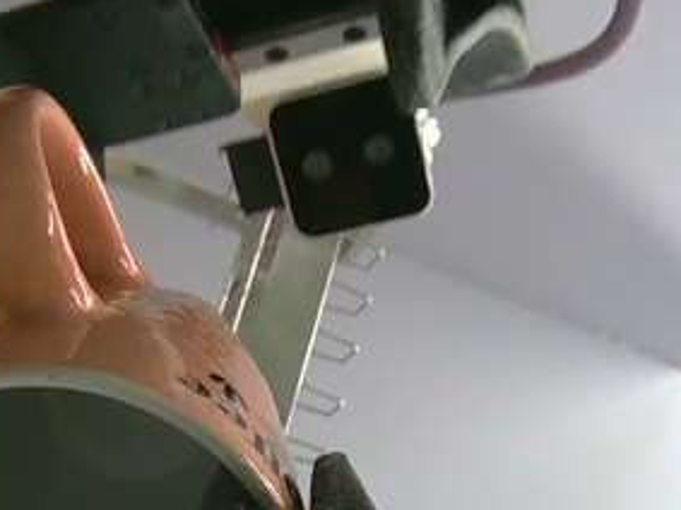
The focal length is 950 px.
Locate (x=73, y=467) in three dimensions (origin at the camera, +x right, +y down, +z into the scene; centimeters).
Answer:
(-4.7, 3.7, 16.0)

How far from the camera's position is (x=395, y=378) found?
963 millimetres

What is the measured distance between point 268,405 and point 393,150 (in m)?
0.14

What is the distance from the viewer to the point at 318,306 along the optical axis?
1.527ft

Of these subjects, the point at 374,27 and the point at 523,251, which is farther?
the point at 523,251

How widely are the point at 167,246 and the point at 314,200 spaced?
27.00 inches

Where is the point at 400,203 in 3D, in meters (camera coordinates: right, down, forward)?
(0.017, -0.014, 0.280)

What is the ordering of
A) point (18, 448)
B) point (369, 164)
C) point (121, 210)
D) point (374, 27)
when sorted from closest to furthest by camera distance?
point (18, 448) < point (374, 27) < point (369, 164) < point (121, 210)

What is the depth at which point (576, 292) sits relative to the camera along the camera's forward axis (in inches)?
42.45

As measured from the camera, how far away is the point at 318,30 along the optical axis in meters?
0.24

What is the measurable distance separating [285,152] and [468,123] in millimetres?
652

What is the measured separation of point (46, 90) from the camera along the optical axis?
0.23 m

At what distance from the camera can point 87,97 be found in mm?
238

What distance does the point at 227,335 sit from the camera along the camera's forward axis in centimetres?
15.2

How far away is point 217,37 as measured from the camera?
237 millimetres

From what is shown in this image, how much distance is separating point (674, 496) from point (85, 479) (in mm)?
958

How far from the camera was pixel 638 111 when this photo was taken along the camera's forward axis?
87.5 centimetres

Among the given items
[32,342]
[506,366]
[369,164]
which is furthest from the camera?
[506,366]

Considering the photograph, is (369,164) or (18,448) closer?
(18,448)

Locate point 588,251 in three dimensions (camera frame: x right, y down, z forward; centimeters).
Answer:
(26.1, -0.2, 102.1)

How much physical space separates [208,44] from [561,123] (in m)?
0.71

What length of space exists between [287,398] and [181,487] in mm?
285

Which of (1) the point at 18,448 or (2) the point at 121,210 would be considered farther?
(2) the point at 121,210
